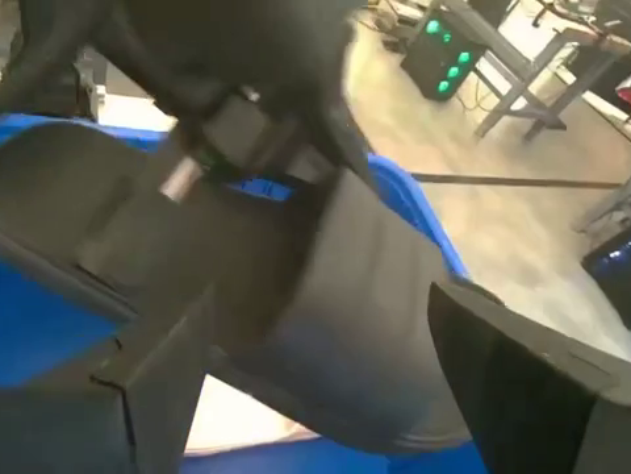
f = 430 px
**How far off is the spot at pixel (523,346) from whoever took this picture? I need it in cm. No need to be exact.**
8 centimetres.

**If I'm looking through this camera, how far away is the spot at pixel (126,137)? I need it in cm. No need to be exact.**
34 centimetres.

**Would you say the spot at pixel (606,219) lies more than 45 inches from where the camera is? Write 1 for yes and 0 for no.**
1

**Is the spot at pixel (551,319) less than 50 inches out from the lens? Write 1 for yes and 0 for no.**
0

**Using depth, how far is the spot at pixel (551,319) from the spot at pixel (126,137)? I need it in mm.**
2273 millimetres.

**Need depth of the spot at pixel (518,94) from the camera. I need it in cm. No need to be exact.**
289 centimetres.

